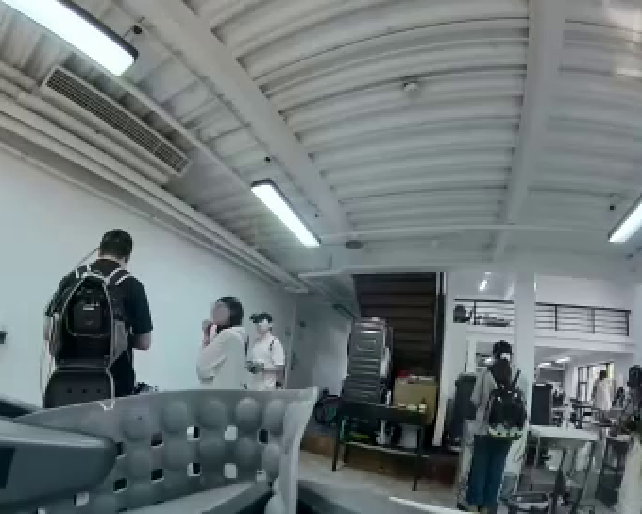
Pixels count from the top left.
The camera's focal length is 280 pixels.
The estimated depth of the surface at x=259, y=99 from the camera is 6.3ft.
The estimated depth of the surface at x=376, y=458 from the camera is 9.5ft.
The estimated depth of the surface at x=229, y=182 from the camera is 9.4ft.
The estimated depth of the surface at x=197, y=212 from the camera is 9.4ft.
